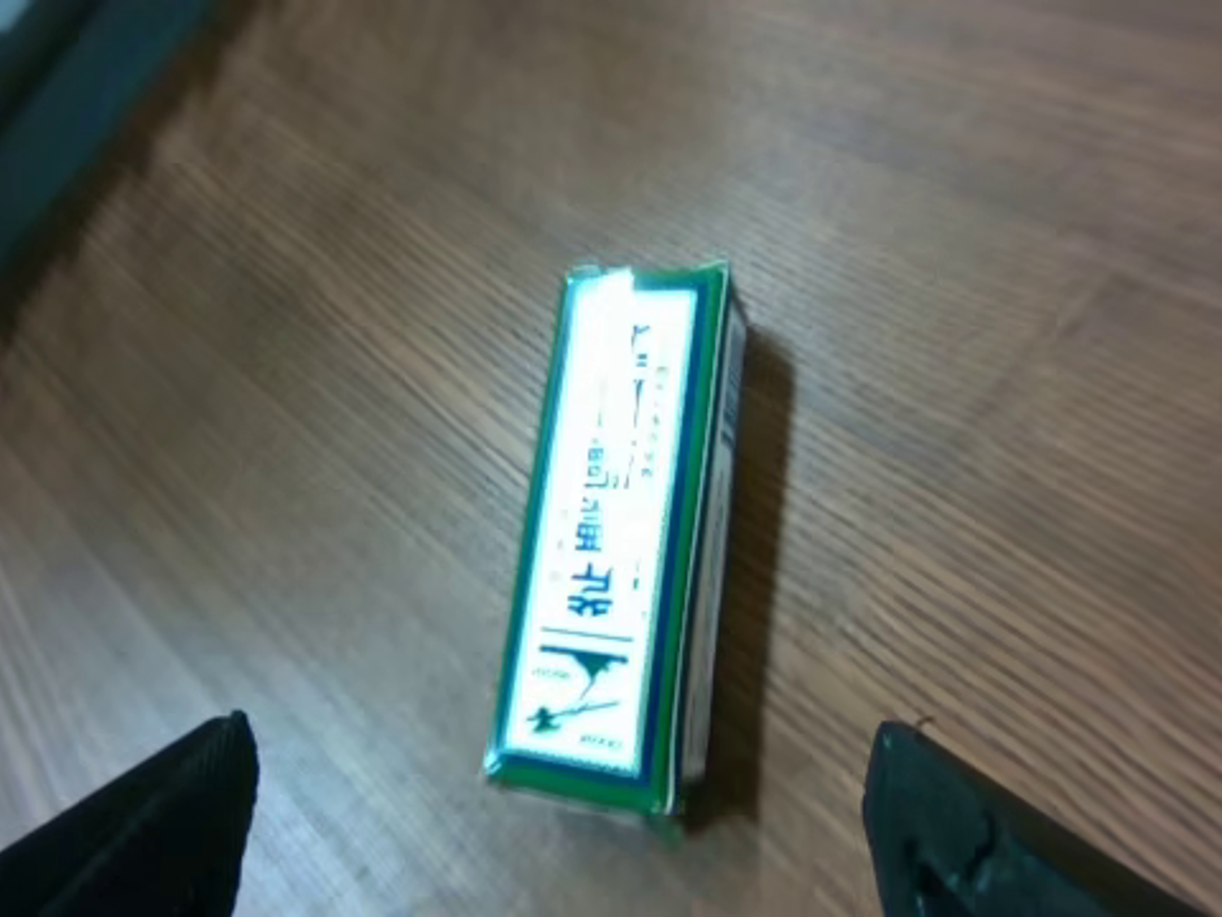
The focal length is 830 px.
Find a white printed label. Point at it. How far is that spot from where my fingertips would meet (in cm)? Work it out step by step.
Where the fingertips would meet: pixel (558, 760), depth ~ 9.5 cm
White printed label: pixel (576, 717), depth ~ 13.3 cm
Ahead = object depth - fingertip depth = 13.3 - 9.5 = 3.8 cm
Right of the fingertips ~ 0.3 cm
Down from the fingertips ~ 0.7 cm
Distance = sqrt(ahead**2 + right**2 + down**2) = sqrt(3.8**2 + 0.3**2 + 0.7**2) = 3.9 cm
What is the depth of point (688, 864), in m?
0.15
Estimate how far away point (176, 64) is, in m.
0.28
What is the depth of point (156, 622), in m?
0.21
